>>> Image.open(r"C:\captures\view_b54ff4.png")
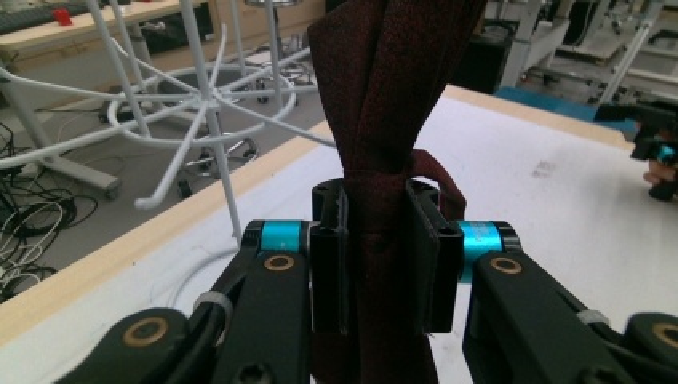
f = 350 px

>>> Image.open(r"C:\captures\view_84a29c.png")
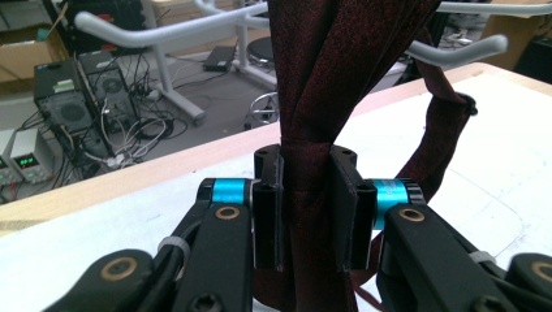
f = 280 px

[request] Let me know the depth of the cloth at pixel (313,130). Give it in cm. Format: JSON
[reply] {"value_cm": 9.1}
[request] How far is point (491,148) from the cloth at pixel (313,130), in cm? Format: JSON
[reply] {"value_cm": 39.6}
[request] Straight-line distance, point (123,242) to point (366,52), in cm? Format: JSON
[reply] {"value_cm": 27.0}
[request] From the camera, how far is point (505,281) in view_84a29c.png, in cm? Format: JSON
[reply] {"value_cm": 5.5}
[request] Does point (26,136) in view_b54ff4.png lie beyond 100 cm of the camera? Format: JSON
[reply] {"value": true}
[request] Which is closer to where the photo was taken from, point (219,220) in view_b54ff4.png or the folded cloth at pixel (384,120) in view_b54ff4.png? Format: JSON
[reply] {"value": "folded cloth at pixel (384,120) in view_b54ff4.png"}
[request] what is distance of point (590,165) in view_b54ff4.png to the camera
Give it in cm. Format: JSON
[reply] {"value_cm": 51.4}
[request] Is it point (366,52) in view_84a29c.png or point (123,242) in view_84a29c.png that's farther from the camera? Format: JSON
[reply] {"value": "point (123,242) in view_84a29c.png"}
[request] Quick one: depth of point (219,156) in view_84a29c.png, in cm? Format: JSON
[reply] {"value_cm": 37.9}
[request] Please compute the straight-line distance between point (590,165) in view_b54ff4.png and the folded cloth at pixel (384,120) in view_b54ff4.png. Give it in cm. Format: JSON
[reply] {"value_cm": 56.1}
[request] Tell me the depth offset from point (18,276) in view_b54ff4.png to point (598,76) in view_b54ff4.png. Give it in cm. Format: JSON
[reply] {"value_cm": 145.0}
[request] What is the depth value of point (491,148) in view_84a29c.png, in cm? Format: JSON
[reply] {"value_cm": 37.5}
